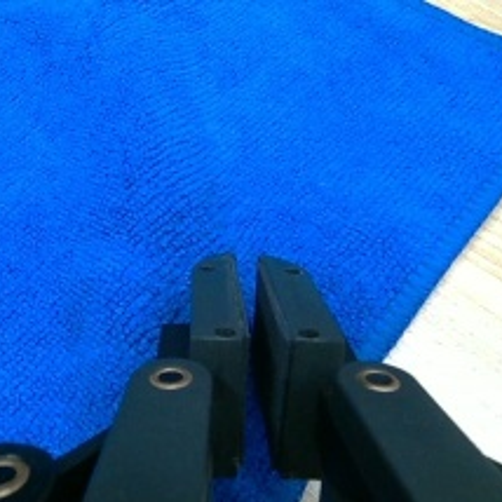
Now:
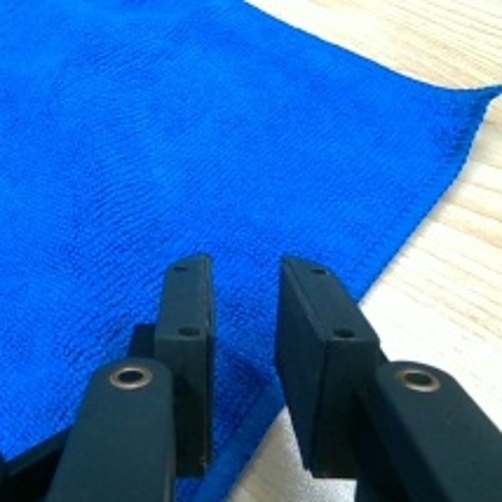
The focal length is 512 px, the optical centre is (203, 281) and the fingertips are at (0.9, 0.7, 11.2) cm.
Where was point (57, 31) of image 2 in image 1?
out of view
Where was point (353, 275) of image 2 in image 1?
[431, 251]
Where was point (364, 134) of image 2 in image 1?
[437, 94]
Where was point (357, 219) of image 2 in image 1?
[434, 189]
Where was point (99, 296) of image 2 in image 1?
[159, 270]
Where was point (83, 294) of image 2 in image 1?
[142, 266]
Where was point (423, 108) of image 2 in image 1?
out of view
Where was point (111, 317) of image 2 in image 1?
[171, 295]
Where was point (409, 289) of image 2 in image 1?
[493, 267]
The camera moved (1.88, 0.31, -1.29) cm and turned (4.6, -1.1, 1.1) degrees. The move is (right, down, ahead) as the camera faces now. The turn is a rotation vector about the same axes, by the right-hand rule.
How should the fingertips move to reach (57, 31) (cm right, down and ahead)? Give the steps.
In image 1: out of view, so can't triangulate
Depth by eye ≈ 19.4 cm
Right of the camera = (x − centre x) × depth / focal length = (57 − 203) × 19.4 / 512 = -5.5 cm
Down from the camera = (y − centre y) × depth / focal length = (31 − 281) × 19.4 / 512 = -9.5 cm
Offset = (right, down, depth) − fingertips = (-5.5, -9.5, 19.4) − (0.9, 0.7, 11.2) = (-6.4, -10.2, 8.2) cm
Would the fingertips close on that exact spot? no
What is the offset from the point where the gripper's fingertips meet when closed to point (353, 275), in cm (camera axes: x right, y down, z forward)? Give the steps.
In image 1: (431, 251)
Lens distortion: small
Without the rotation = (431, 251) rotated by (-4.6, 1.1, -1.1) degrees = (442, 288)
Disparity in x = 442 − 353 = 89 px
Pixels from centre = 442 − 203 = 239 px
Depth = (focal length × move right − pixels from centre × move ahead) / disparity = (512 × 1.88 − 239 × (-1.29)) / 89 = (962.56 − (-308.31)) / 89 = 1270.87 / 89 = 14.3 cm
Right of the camera = (x − centre x) × depth / focal length = (353 − 203) × 14.3 / 512 = 4.2 cm
Down from the camera = (y − centre y) × depth / focal length = (275 − 281) × 14.3 / 512 = -0.2 cm
Offset = (right, down, depth) − fingertips = (4.2, -0.2, 14.3) − (0.9, 0.7, 11.2) = (3.3, -0.9, 3.1) cm
Would the fingertips close on that exact spot? no
